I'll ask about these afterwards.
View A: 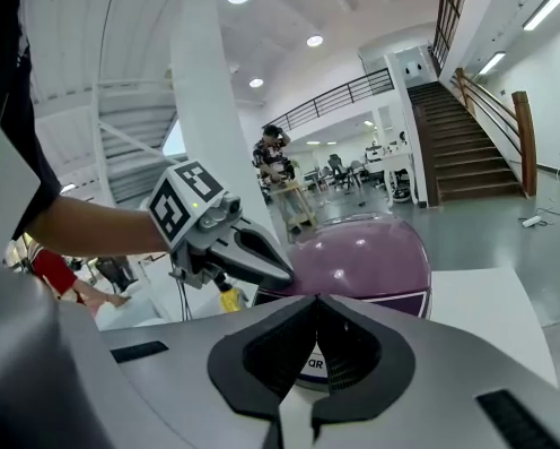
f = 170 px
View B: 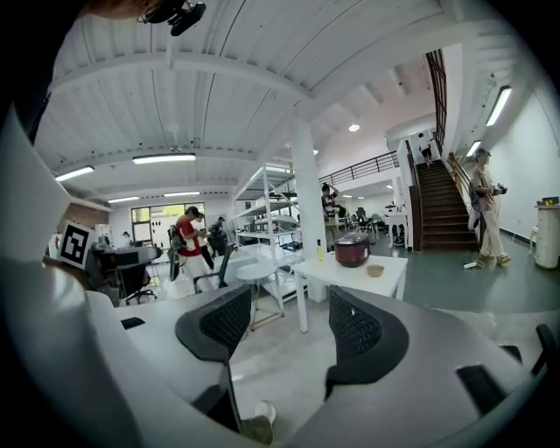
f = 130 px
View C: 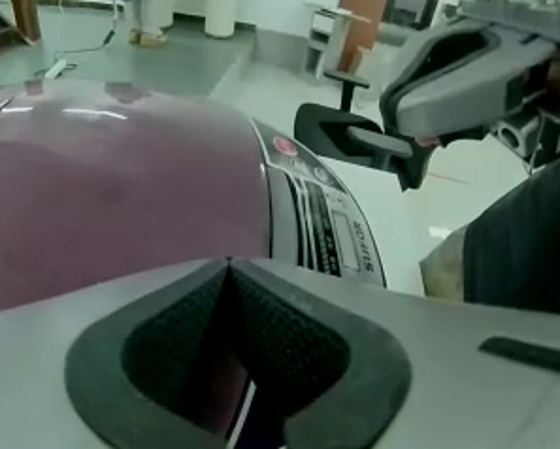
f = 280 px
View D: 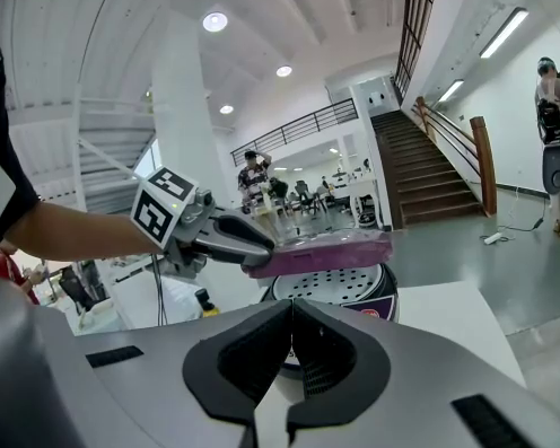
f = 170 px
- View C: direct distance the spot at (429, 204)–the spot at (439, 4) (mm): 3969
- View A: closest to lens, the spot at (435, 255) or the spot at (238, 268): spot at (238, 268)
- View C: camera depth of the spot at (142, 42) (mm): 1824
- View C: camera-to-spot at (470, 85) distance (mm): 120
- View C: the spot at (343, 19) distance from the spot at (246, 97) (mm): 1143
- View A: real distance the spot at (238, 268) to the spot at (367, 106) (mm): 6362
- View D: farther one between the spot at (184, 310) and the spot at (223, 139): spot at (223, 139)
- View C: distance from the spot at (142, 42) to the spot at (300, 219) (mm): 2499
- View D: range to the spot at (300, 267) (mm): 217
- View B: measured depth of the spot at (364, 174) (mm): 6123
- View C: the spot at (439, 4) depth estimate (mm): 3499
